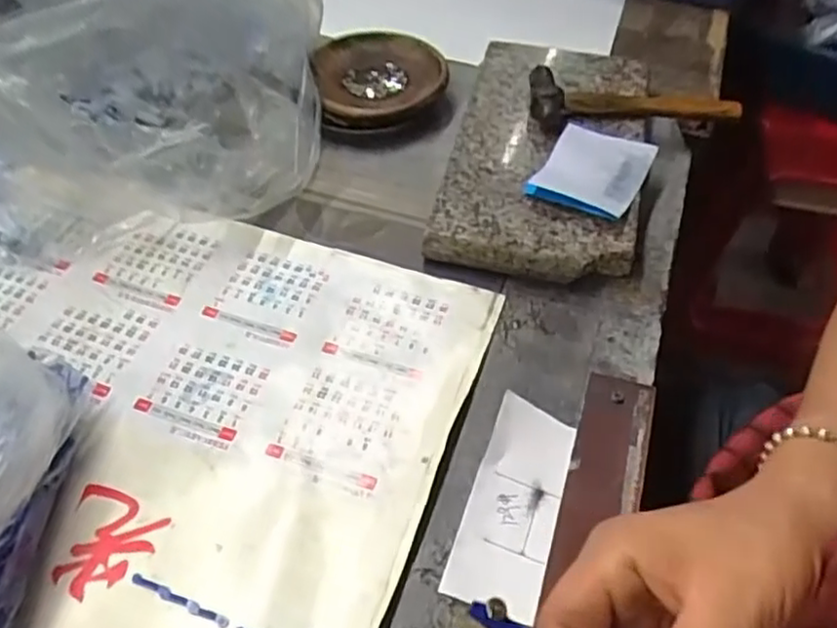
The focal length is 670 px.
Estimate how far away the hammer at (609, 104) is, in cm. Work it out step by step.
Edges: (528, 76), (741, 117)
Real size parallel to the image plane ~ 16.0 cm
Size in pixels = sqrt((741 - 528)**2 + (117 - 76)**2) = 217 px
Depth = focal length * real size / size in pixels = 670 * 16.0 / 217 = 49.4 cm
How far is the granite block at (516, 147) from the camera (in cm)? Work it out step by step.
Edges: (555, 49), (525, 277)
Real size parallel to the image plane ~ 16.8 cm
Size in pixels = sqrt((555 - 525)**2 + (277 - 49)**2) = 230 px
Depth = focal length * real size / size in pixels = 670 * 16.8 / 230 = 48.9 cm
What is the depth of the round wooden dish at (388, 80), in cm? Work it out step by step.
Edges: (314, 78), (449, 78)
Real size parallel to the image plane ~ 10.9 cm
Size in pixels = 449 - 314 = 135 px
Depth = focal length * real size / size in pixels = 670 * 10.9 / 135 = 54.1 cm
